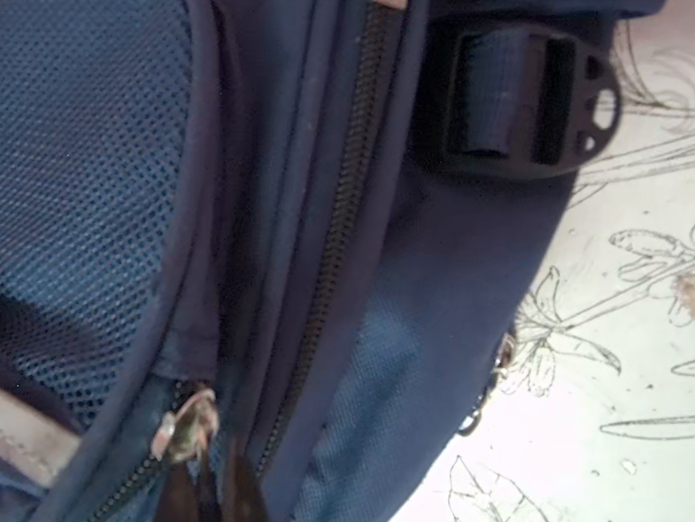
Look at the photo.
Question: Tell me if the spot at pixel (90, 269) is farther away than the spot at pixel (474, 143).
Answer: no

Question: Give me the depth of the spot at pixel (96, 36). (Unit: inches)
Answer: 3.9

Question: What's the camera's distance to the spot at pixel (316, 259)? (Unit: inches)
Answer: 4.1

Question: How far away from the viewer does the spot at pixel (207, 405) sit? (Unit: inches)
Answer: 3.7

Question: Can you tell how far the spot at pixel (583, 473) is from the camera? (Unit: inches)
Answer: 9.0

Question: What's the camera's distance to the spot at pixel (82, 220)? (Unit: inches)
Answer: 3.9

